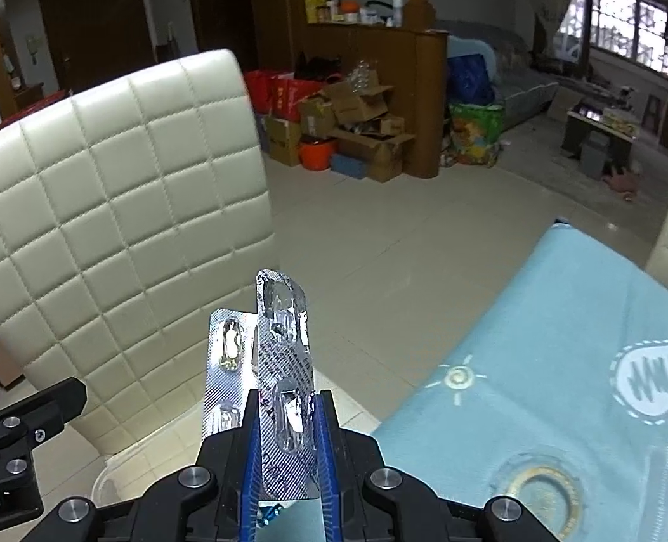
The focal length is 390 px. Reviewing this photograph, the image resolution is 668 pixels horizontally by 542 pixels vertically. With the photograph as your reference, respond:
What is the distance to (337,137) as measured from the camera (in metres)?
2.121

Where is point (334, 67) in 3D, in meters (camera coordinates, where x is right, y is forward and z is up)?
(0.033, 2.060, 1.185)

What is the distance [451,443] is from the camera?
238 mm

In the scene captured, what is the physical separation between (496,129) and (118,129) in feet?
7.873

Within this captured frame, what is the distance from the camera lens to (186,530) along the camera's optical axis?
57 mm

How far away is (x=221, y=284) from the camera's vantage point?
1.673 ft

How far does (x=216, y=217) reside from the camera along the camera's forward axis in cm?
45.9

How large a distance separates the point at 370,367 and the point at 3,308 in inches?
41.21

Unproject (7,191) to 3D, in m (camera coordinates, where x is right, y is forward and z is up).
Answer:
(-0.315, 0.280, 0.090)

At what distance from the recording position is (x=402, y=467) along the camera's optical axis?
0.743ft

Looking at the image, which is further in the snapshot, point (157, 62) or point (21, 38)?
point (157, 62)

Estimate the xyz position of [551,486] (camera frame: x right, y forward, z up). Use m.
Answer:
(0.153, 0.205, -0.138)

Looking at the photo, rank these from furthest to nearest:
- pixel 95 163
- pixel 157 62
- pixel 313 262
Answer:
1. pixel 157 62
2. pixel 313 262
3. pixel 95 163

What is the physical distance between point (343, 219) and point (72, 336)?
5.086ft

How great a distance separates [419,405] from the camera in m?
0.266

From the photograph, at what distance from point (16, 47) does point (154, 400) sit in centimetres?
375.5

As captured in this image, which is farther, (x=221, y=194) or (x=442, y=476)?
(x=221, y=194)

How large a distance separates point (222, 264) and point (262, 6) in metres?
2.398

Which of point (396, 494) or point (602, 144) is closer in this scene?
point (396, 494)

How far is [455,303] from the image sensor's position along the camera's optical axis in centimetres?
141.3

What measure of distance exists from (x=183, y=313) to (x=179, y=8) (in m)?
3.496

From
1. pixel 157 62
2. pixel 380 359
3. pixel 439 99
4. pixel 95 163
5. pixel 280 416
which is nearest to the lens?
pixel 280 416

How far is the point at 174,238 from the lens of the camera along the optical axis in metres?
0.436
